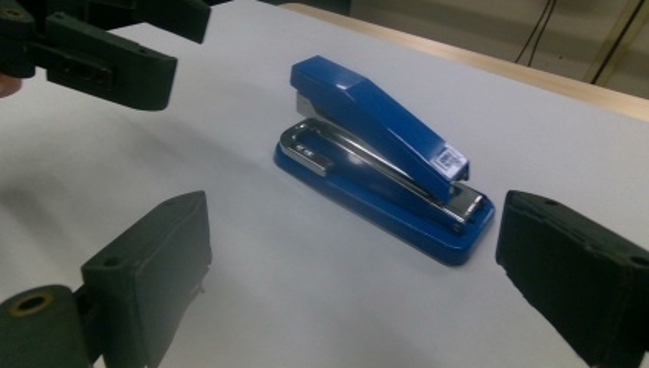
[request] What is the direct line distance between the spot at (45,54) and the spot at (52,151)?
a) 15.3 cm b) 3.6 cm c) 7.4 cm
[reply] a
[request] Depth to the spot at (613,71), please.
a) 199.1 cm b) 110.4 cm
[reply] b
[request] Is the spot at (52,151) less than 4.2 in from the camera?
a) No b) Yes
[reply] a
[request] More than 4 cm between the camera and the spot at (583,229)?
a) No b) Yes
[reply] b
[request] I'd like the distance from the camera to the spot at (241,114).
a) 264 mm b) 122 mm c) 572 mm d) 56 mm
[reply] a
